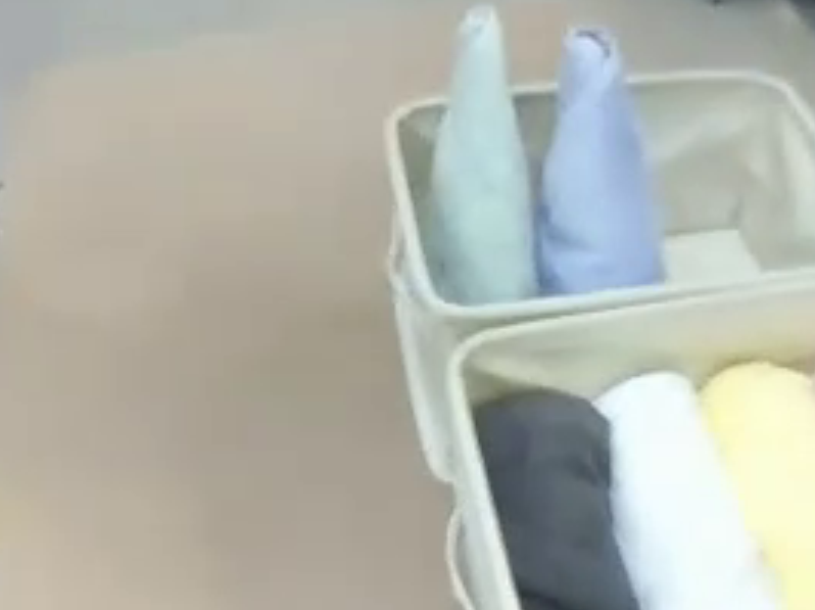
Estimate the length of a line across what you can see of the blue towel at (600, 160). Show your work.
Real size ≈ 6.3 cm
Endpoints: (543, 164), (644, 158)
Size in pixels = √((644 - 543)² + (164 - 158)²) = 101 px
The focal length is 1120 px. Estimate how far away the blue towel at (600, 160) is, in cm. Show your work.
Depth = focal length × real size / size in pixels = 1120 × 6.3 / 101 = 69.9 cm
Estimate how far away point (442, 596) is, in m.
0.629
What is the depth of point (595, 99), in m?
0.657
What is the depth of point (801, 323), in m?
0.613
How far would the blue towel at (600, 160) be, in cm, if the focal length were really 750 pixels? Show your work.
Depth = focal length × real size / size in pixels = 750 × 6.3 / 101 = 46.8 cm
